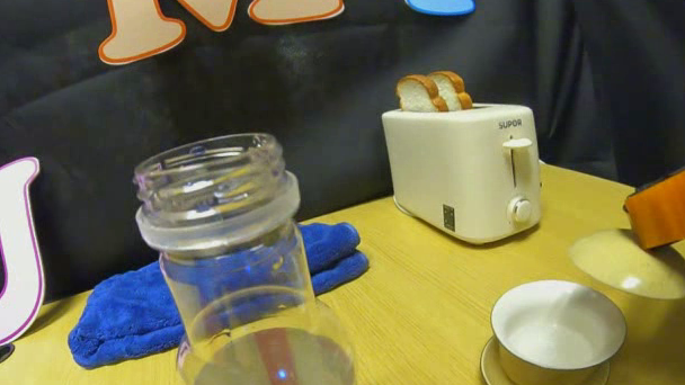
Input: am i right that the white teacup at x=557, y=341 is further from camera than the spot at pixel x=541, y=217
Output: No.
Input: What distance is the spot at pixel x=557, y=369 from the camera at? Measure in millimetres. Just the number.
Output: 132
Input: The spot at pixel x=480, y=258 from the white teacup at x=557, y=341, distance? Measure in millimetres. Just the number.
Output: 184
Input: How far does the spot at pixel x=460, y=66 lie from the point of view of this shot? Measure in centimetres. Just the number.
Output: 55.1
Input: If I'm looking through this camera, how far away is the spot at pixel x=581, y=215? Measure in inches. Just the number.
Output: 16.3
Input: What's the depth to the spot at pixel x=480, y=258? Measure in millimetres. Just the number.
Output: 348
